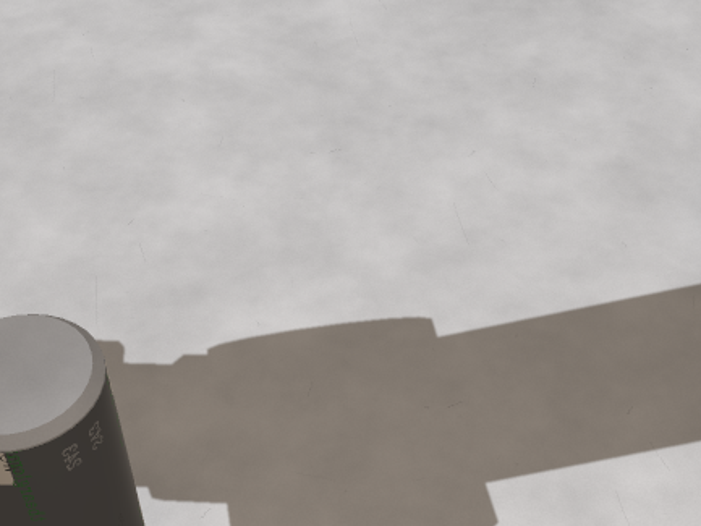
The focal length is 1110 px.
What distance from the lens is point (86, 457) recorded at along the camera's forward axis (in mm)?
400

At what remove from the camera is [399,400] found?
544 mm

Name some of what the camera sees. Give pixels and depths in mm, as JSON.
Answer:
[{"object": "can", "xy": [41, 458], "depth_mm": 384}]

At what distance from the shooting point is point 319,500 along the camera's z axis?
1.645 ft

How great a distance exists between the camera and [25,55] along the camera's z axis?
0.77 m

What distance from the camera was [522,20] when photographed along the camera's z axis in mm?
793

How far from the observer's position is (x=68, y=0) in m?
0.82
